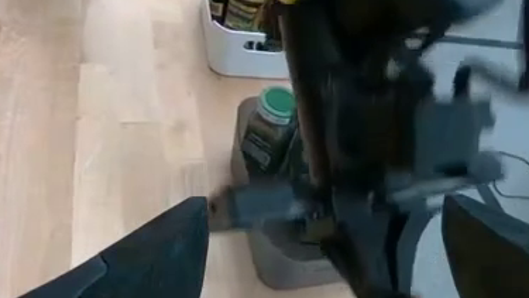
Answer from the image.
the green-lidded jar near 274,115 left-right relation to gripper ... left
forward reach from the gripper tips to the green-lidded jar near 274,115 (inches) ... 13.3
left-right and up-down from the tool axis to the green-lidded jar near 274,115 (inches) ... left: 0.6 and down: 3.3
